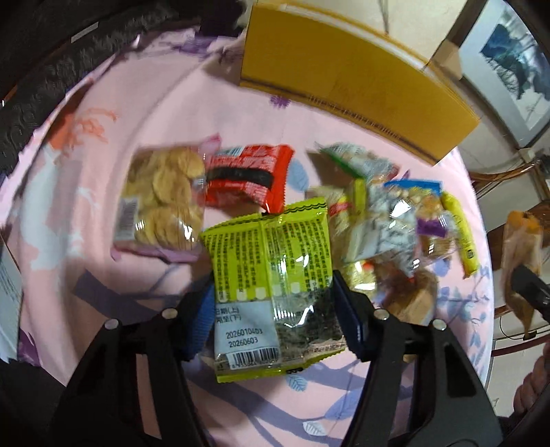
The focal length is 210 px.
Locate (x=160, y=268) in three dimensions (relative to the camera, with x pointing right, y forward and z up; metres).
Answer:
(-0.084, 0.137, -0.036)

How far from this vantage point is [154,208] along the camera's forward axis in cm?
12.2

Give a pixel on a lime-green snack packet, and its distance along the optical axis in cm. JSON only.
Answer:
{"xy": [271, 275], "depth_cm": 10.6}

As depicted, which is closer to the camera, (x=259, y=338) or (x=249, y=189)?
(x=259, y=338)

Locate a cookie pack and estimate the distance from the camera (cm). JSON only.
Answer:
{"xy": [161, 199], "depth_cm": 12.5}

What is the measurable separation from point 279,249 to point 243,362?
0.219 feet

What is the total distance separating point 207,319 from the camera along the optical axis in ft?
0.291

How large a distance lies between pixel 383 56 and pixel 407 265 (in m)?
0.212

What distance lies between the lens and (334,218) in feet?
0.527

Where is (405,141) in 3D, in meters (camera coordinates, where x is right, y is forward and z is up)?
(0.190, 0.250, 0.113)

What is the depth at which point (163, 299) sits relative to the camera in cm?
12.8

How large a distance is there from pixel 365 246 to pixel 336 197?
0.055 metres

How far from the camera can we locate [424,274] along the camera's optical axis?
14.0cm

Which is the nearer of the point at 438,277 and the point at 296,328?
the point at 296,328

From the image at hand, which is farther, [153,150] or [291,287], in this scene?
[153,150]

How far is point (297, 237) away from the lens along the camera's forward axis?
0.120 m

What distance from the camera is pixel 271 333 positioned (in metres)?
0.099

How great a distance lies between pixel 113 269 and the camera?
125mm

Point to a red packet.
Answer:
(248, 179)

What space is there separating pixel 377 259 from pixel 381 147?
18.2cm
